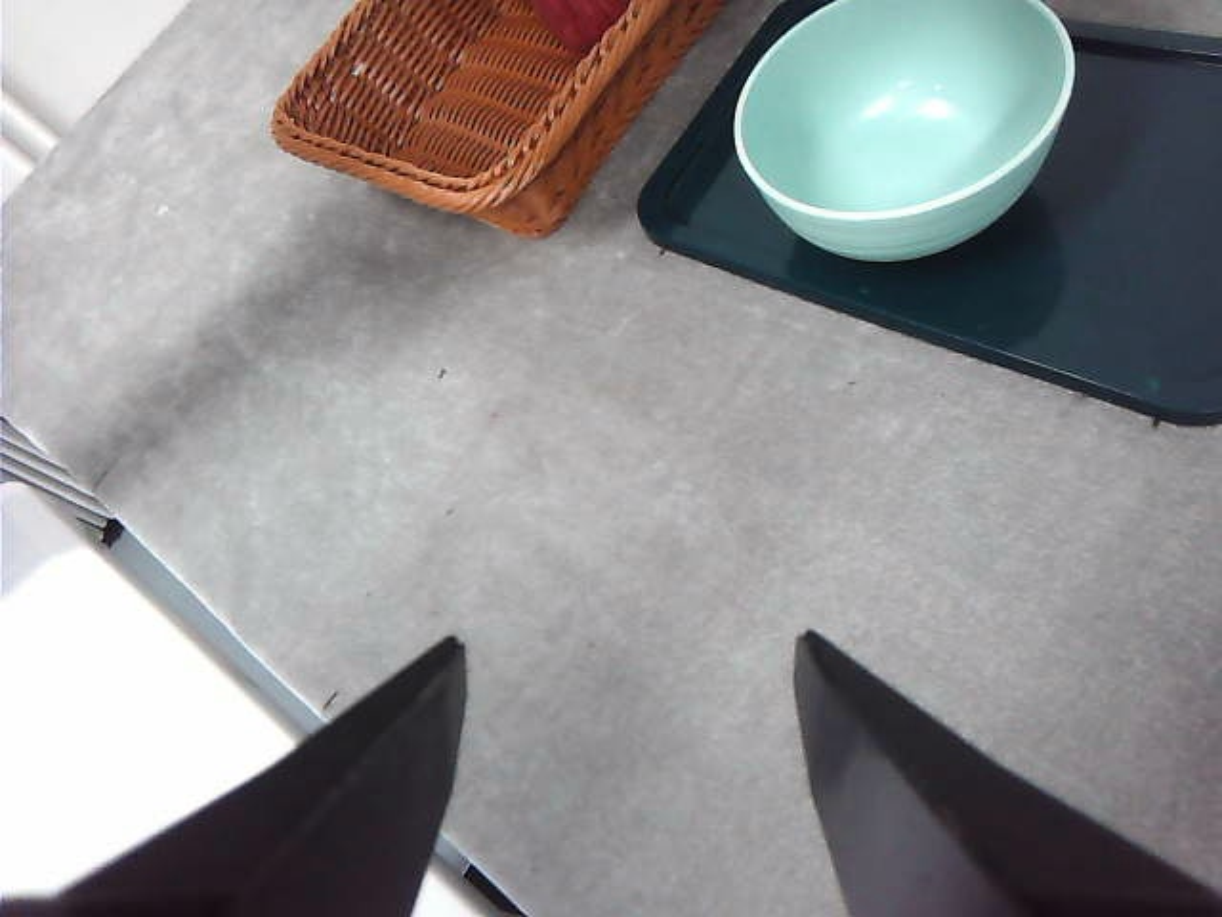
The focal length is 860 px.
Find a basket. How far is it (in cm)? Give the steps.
Location: (480, 96)
Edge pixels: (272, 118), (632, 118)
Span in pixels = 632 - 272 = 360 px
True span ~ 19.3 cm
Distance from the camera = focal length * true span / span in pixels = 860 * 19.3 / 360 = 46.1 cm
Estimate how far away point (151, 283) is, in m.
0.55
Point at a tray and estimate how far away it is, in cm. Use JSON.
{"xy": [1091, 287], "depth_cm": 31.7}
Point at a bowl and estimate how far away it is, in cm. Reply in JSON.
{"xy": [905, 123], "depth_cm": 37.1}
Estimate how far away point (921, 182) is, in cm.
36.4
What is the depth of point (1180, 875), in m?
0.07
